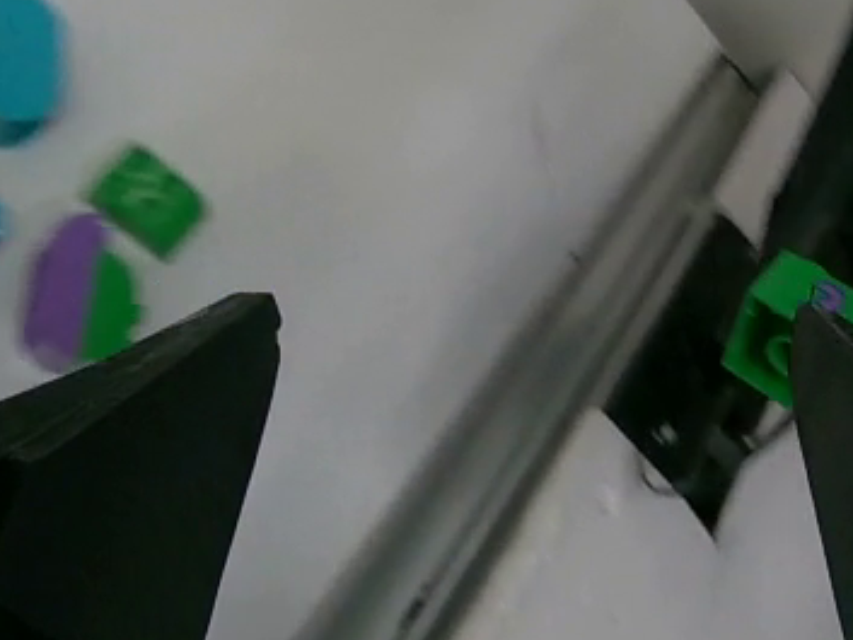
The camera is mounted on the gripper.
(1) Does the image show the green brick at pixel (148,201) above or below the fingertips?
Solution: Above
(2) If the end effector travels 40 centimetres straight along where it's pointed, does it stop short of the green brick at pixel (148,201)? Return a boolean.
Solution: False
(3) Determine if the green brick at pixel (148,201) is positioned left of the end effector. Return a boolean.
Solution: True
